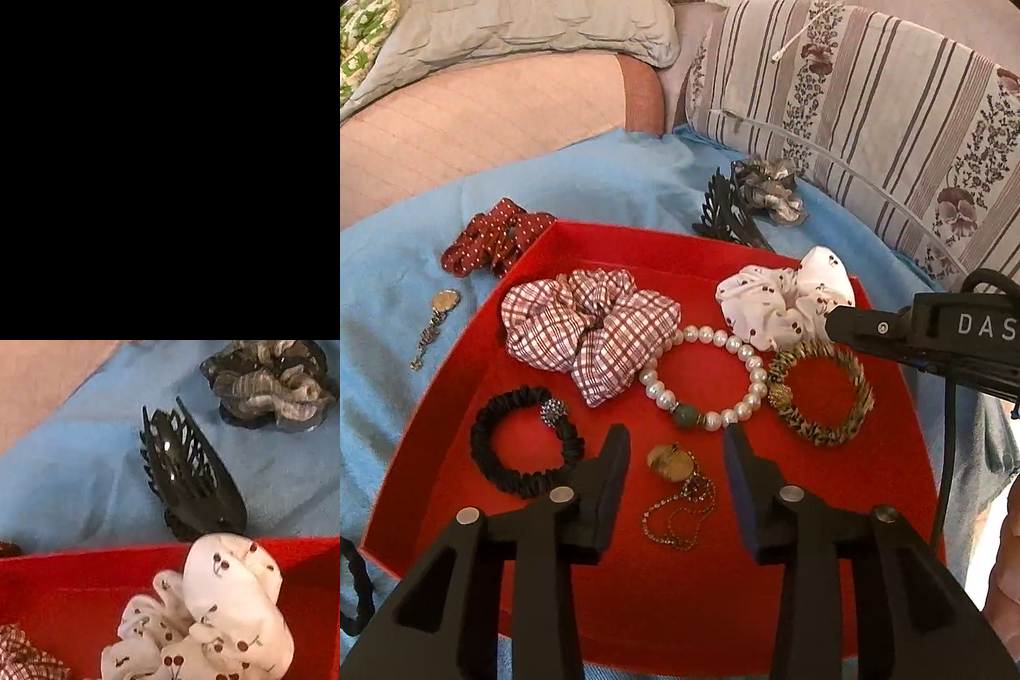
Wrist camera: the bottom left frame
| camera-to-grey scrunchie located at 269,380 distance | 9.7 in |
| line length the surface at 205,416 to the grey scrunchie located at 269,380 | 3.3 in |
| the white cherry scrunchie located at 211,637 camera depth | 5.2 in |
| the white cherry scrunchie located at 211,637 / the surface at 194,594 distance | 0.7 in |
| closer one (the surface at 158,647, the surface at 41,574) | the surface at 158,647 |
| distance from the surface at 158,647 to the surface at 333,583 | 3.2 in |
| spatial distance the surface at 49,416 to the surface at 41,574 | 13.6 in |
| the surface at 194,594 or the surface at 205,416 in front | the surface at 194,594 |
